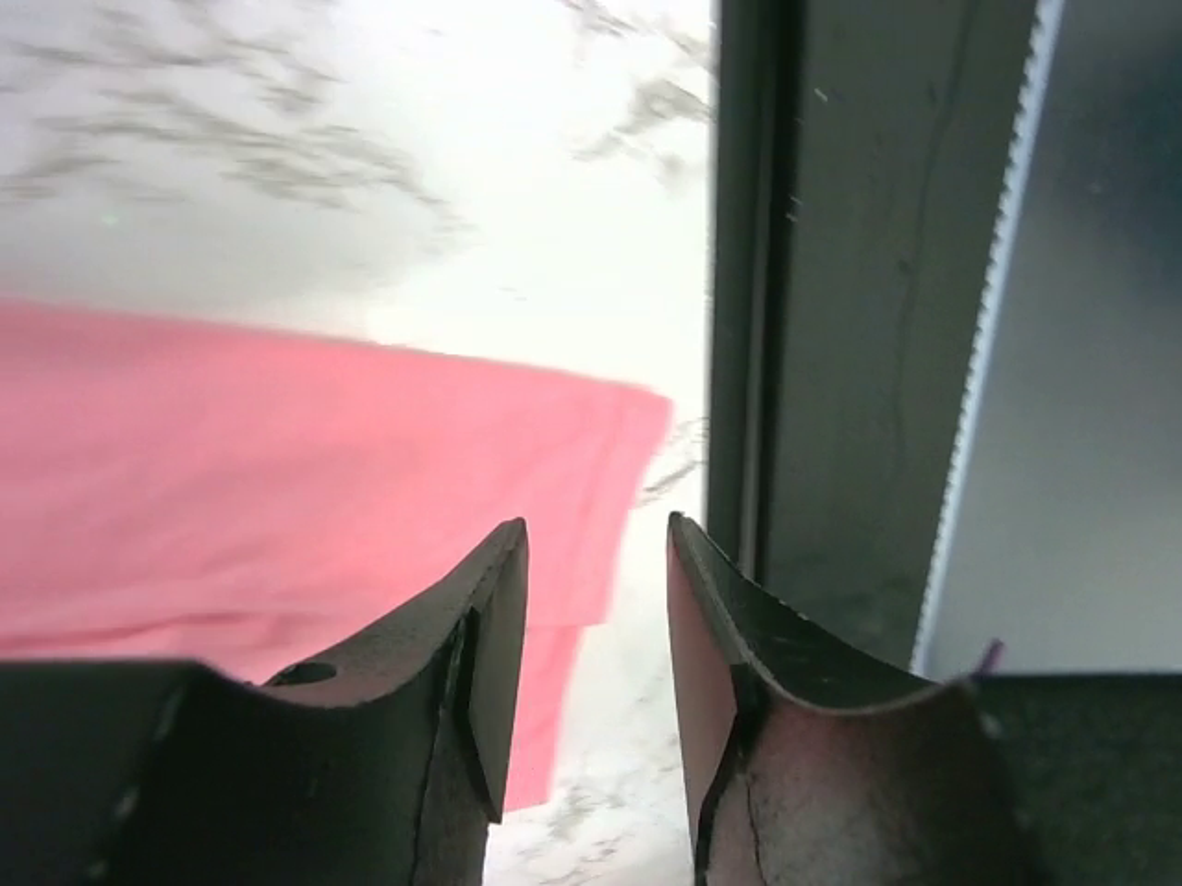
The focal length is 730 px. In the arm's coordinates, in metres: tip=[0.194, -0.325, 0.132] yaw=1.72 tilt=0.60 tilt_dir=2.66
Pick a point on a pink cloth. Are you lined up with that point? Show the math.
Pink cloth: pixel (228, 497)
Where the gripper would land, going straight down: (466, 372)
Gap right in the image ≈ -0.083 m
Gap up in the image ≈ -0.031 m
Image right, in the arm's axes = (cos(yaw), sin(yaw)) = (cos(1.72), sin(1.72)) = (-0.149, 0.989)
Image up, in the arm's axes = (-sin(yaw), cos(yaw)) = (-0.989, -0.149)
Move = gap right × image right + gap up × image up = -0.083 × (-0.149, 0.989) + (-0.031) × (-0.989, -0.149) = (0.043, -0.077) m
Goal = tip + move = (0.194, -0.325) + (0.043, -0.077) = (0.237, -0.402) m
Length of the move = √(0.043² + (-0.077)²) = 0.088 m
Lined up (within 0.02 m)? 0.088 ≥ 0.02, so no
